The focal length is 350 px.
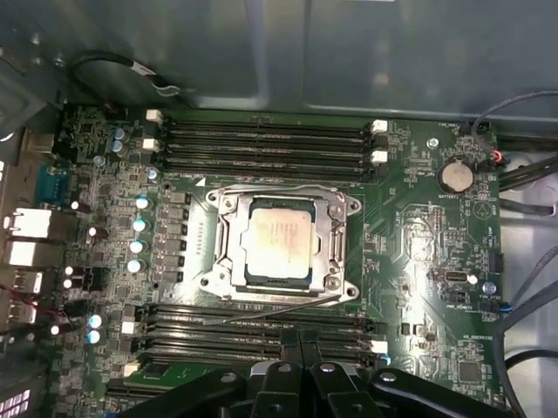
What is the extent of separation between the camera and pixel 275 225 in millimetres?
220

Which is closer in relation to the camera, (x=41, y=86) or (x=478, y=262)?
(x=41, y=86)

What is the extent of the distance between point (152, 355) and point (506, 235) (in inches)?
9.82

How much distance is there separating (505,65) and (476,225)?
3.87 inches

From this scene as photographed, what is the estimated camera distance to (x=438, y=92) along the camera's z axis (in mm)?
206

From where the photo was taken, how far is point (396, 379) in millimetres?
105

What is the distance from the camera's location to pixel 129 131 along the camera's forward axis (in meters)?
0.24

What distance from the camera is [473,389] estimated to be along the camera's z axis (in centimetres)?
21.0

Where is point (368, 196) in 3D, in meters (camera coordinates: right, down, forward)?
(0.061, -0.011, 0.230)

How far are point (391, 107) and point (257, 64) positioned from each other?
0.10 m

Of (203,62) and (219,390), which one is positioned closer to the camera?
(219,390)

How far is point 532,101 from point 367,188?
11.0cm

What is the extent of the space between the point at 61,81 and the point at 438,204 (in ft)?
0.81

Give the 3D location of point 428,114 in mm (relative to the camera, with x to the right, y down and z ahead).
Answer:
(103, -67, 233)

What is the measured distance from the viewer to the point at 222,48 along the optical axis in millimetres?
179

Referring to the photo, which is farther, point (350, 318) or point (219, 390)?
point (350, 318)

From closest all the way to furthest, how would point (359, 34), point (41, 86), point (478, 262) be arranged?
point (359, 34) < point (41, 86) < point (478, 262)

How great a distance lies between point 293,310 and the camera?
218 millimetres

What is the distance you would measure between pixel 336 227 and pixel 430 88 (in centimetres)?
10.0

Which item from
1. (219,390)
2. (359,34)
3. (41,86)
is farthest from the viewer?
(41,86)

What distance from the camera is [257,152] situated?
0.762ft

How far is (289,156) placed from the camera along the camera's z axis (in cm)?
23.3

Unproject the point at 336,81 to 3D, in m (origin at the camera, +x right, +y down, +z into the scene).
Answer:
(0.035, -0.077, 0.201)
